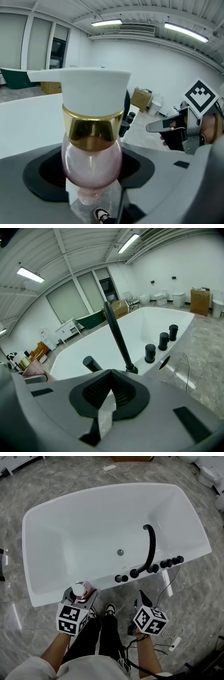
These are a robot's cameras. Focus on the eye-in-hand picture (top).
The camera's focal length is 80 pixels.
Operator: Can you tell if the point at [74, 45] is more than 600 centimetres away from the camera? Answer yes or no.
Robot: no
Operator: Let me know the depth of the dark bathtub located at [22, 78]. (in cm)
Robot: It's roughly 123.2 centimetres from the lens.
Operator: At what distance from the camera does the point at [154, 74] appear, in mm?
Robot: It's 2866 millimetres away.
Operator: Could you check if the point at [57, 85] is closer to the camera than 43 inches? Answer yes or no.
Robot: no
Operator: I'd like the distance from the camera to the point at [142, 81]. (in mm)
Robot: About 3162 millimetres.
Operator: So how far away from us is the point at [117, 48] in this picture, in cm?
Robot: Maybe 306.8 centimetres.
